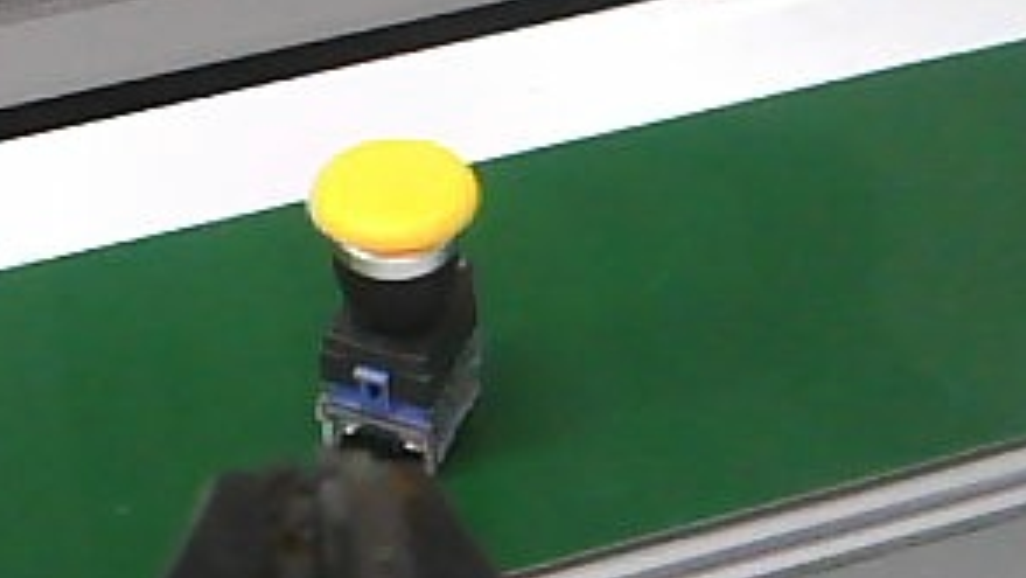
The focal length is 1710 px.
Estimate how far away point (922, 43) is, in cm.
66.4
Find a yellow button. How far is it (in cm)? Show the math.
Location: (393, 194)
Opposite edges: (309, 197), (477, 197)
Apparent span = 477 − 309 = 168 px
Physical span ≈ 3.6 cm
Depth = focal length × physical span ÷ apparent span = 1710 × 3.6 ÷ 168 = 36.6 cm
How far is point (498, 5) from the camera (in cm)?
69.0
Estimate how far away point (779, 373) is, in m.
0.430
